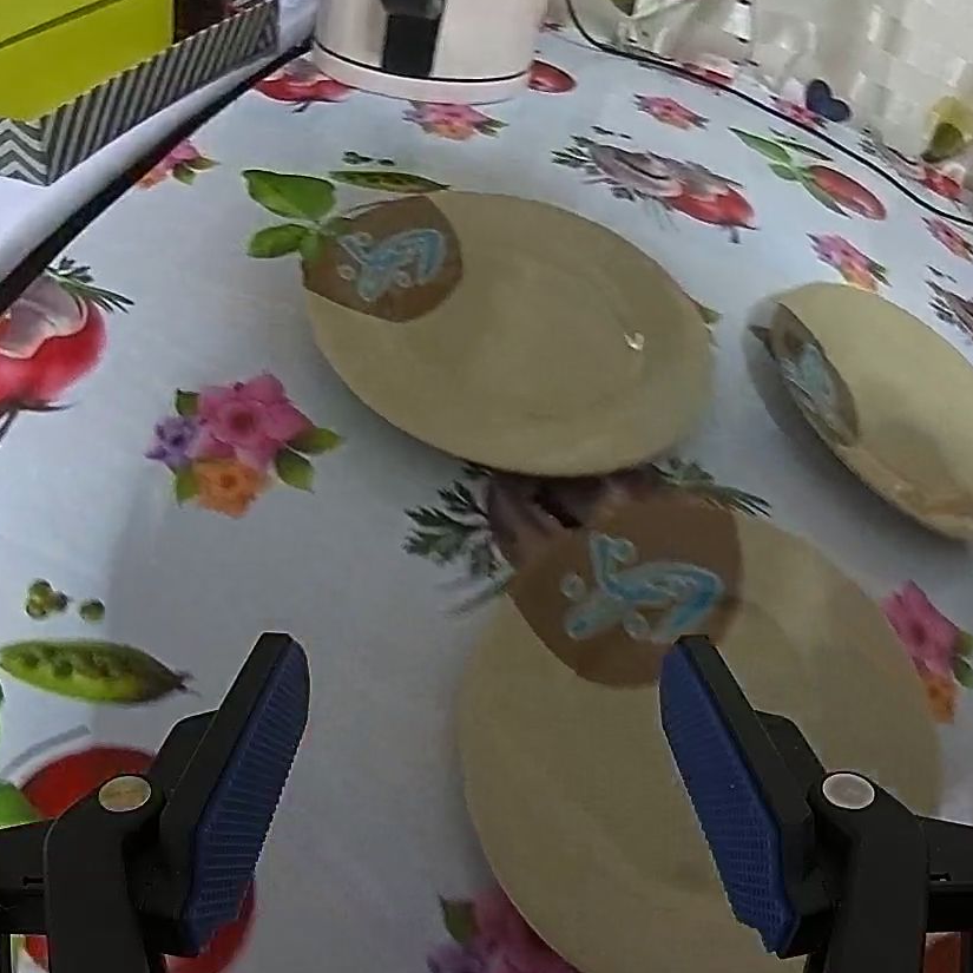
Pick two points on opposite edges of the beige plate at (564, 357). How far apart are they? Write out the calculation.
Physical size ≈ 14.8 cm
Edges: (305, 297), (712, 369)
Size in the image = √((712 - 305)² + (369 - 297)²) = 413 px
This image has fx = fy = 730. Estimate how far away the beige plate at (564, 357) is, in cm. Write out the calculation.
Depth = focal length × physical size / size in the image = 730 × 14.8 / 413 = 26.2 cm
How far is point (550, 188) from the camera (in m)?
0.348
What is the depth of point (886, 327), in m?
0.317
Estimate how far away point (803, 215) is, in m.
0.404
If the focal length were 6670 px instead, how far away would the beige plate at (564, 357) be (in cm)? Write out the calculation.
Depth = focal length × physical size / size in the image = 6670 × 14.8 / 413 = 239.0 cm
